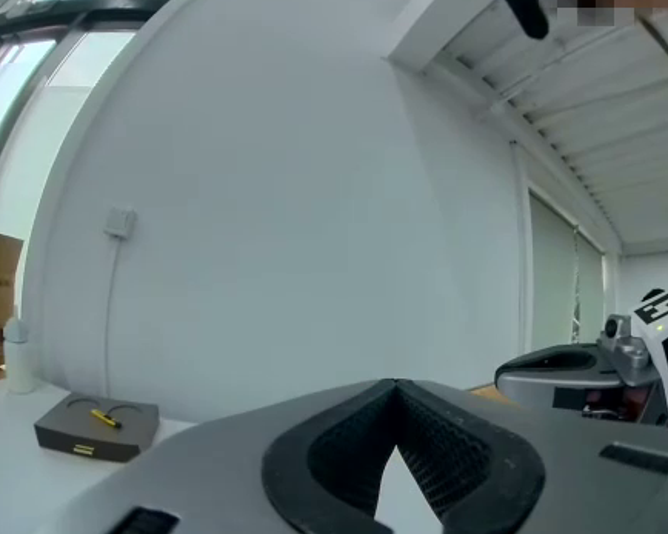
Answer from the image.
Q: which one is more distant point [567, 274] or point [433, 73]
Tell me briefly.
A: It's point [567, 274].
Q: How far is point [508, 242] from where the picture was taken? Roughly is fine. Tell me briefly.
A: I'd estimate 1.2m.
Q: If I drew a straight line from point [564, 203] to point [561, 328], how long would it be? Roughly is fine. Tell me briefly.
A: approx 1.4m
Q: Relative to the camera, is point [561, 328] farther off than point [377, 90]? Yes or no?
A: yes
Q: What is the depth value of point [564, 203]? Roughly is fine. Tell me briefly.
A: Maybe 1.7m.
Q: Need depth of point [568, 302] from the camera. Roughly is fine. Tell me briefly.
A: Depth: 1.8m.
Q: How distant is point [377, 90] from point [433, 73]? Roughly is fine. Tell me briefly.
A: It comes to 0.5m.
